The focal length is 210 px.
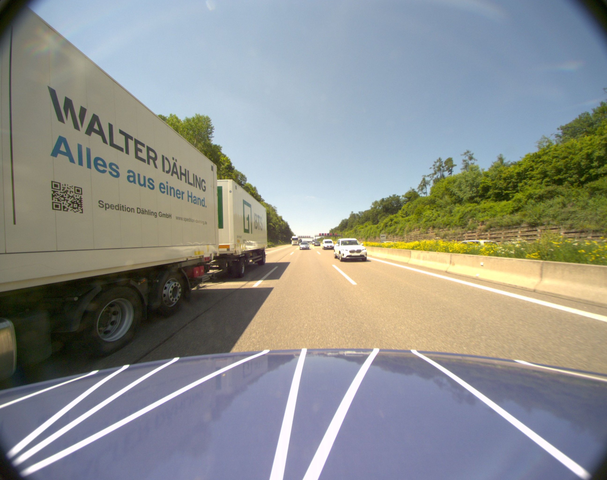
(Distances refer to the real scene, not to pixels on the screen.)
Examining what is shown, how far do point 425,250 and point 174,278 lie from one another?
12542 millimetres

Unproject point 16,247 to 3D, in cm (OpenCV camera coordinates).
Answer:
(-279, 5, 206)

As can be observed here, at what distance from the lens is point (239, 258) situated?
9.06 metres

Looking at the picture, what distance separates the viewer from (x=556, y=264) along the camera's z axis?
5.68 m

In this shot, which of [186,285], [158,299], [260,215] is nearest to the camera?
[158,299]

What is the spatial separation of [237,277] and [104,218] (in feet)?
21.2

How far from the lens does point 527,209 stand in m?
28.6

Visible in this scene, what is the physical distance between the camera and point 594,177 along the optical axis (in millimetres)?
25800

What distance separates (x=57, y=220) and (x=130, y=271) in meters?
1.19

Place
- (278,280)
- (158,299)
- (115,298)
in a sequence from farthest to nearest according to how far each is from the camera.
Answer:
(278,280), (158,299), (115,298)

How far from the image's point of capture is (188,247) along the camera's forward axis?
5064 millimetres

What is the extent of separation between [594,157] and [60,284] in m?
45.3

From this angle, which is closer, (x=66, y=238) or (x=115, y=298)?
(x=66, y=238)

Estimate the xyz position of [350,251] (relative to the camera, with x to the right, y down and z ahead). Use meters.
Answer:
(3.42, 0.68, 15.86)

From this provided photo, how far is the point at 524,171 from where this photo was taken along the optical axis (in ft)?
112

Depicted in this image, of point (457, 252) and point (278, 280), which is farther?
point (457, 252)

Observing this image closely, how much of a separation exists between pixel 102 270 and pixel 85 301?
427 mm

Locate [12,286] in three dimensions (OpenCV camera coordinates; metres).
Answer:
(-2.77, 0.42, 2.03)

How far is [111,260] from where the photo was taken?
303 centimetres

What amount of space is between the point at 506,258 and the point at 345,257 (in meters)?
9.57

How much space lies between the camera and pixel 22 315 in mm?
2730

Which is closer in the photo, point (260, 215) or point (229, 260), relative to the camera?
point (229, 260)

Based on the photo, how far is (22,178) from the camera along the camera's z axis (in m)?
2.12
